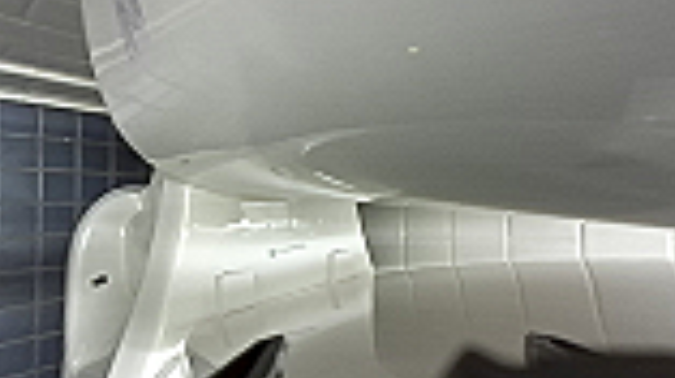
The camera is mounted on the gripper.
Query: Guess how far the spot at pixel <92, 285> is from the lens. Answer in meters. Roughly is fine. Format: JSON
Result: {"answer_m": 0.61}
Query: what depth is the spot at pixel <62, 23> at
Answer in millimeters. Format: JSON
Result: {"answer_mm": 414}
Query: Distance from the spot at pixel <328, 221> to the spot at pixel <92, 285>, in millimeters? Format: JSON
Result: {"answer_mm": 433}
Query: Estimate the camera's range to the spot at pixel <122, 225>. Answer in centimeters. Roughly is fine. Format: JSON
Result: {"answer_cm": 65}
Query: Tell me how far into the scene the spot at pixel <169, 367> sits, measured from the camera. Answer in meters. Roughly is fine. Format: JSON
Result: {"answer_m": 0.31}
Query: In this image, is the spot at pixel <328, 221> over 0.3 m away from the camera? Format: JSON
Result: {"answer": true}
